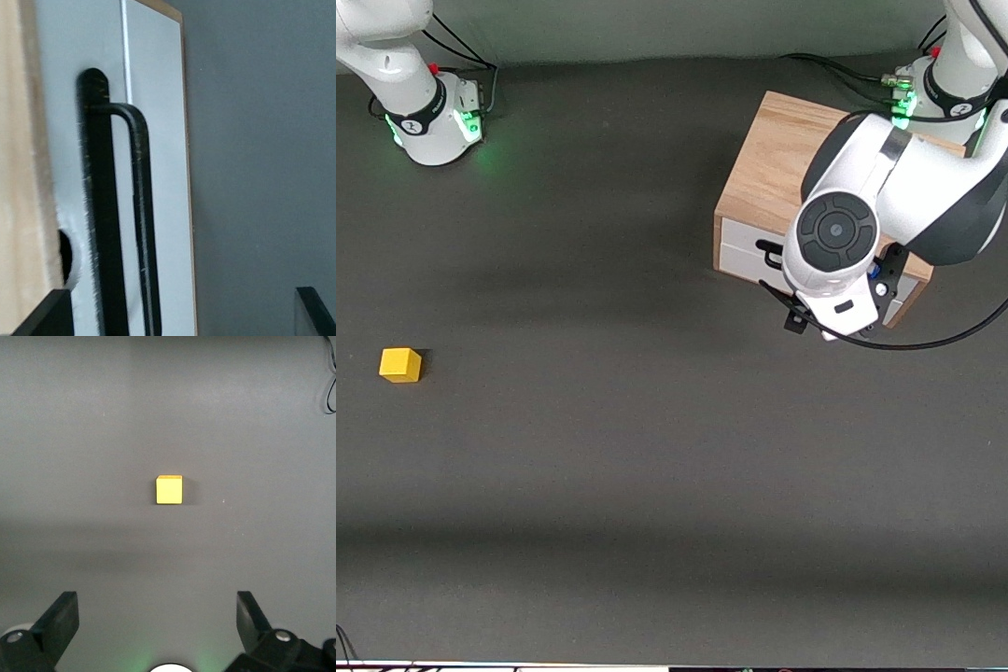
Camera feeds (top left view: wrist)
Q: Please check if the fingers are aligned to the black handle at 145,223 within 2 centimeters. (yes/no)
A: No.
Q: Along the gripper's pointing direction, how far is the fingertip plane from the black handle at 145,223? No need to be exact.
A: Approximately 7 centimeters.
